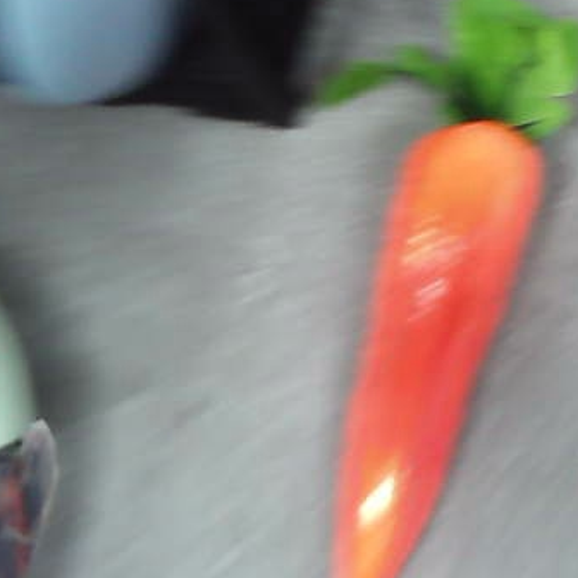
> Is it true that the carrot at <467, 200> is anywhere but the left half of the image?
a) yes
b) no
a
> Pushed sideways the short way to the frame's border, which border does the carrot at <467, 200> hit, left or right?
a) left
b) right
b
